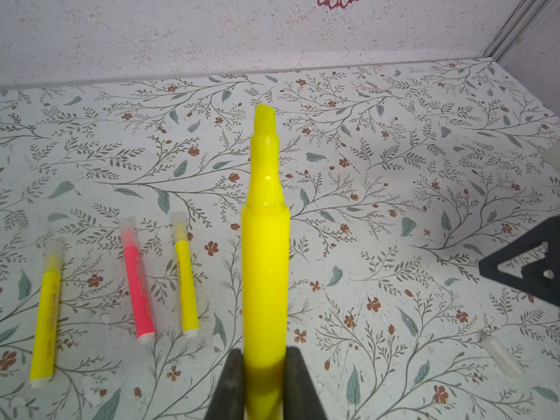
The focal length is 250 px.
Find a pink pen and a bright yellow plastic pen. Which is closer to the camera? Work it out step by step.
Pink pen: at (132, 257), depth ~ 27.3 cm
Bright yellow plastic pen: at (266, 212), depth ~ 6.8 cm
Depths: 6.8 < 27.3
Answer: bright yellow plastic pen
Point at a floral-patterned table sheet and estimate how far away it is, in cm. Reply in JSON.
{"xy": [417, 178], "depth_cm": 38.5}
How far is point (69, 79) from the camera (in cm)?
44.1
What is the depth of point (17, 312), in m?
0.25
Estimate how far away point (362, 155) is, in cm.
39.9
